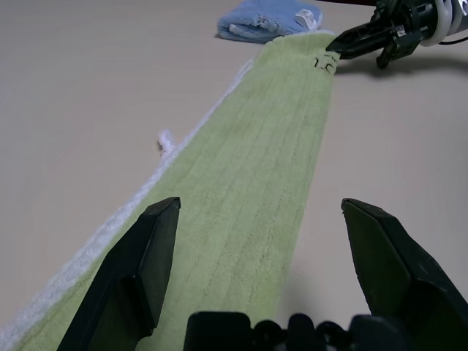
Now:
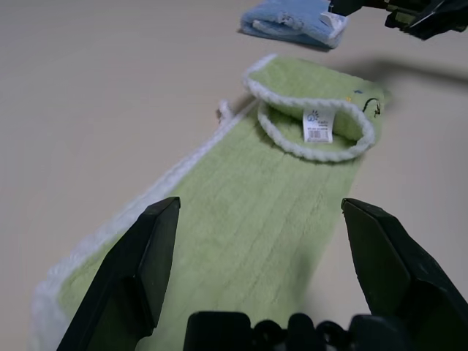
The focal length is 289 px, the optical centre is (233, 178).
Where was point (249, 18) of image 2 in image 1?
[226, 23]
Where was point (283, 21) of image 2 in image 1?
[259, 24]
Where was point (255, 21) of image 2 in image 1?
[232, 25]
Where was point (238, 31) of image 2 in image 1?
[215, 36]
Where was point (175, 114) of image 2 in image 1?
[147, 129]
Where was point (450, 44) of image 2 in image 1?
hidden
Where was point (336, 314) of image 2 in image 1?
hidden
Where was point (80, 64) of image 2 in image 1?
[51, 81]
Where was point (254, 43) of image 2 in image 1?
[231, 48]
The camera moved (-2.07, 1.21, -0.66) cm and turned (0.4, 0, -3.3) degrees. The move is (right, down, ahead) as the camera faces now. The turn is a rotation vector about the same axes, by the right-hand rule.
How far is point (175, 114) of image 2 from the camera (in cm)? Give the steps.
In image 1: (147, 129)
Lens distortion: small
With the camera's turn undone = (147, 129) rotated by (-0.4, 0, 3.3) degrees = (150, 126)
Parallax in x = 150 - 175 = -25 px
Pixels from centre = 150 - 233 = -83 px
Depth = (focal length × move right - pixels from centre × move ahead) / parallax = (289 × (-2.07) - (-83) × (-0.66)) / (-25) = (-598.23 - 54.78) / (-25) = -653.01 / (-25) = 26.1 cm
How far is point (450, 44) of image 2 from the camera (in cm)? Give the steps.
In image 1: hidden, so can't triangulate
Depth by eye ≈ 42.6 cm
